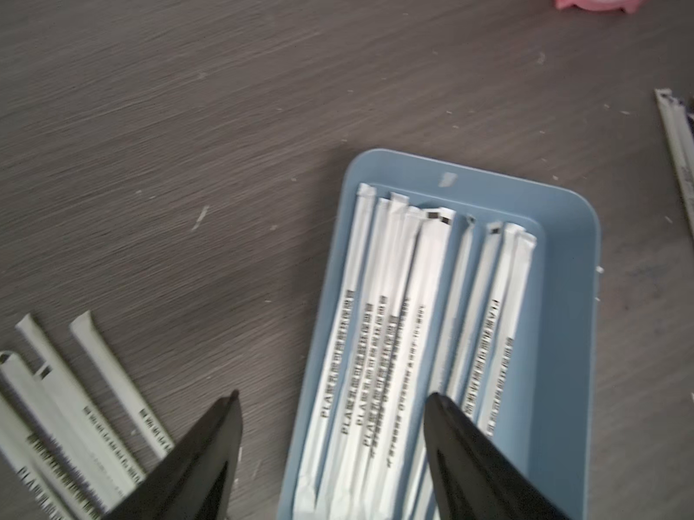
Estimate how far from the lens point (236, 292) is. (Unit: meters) approximately 0.225m
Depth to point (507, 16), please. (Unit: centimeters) approximately 28.8cm
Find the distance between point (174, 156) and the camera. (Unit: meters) approximately 0.234m
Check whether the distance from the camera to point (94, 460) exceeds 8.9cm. yes
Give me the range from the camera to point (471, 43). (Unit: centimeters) approximately 28.0cm
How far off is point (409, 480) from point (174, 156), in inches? approximately 11.8in
